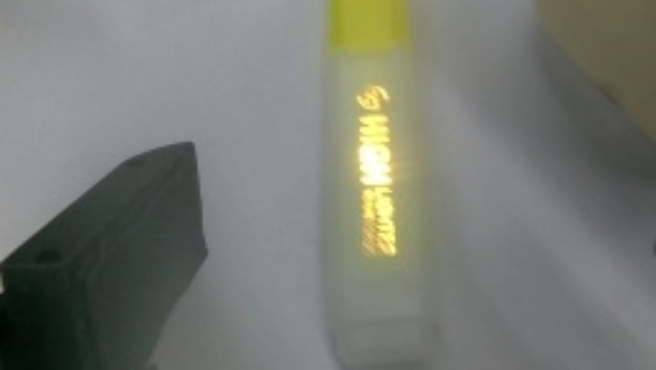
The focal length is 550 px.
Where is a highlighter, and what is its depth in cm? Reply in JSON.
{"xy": [381, 236], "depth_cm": 12.5}
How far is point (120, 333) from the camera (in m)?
0.068
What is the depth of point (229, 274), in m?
0.139
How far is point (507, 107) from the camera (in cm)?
15.6
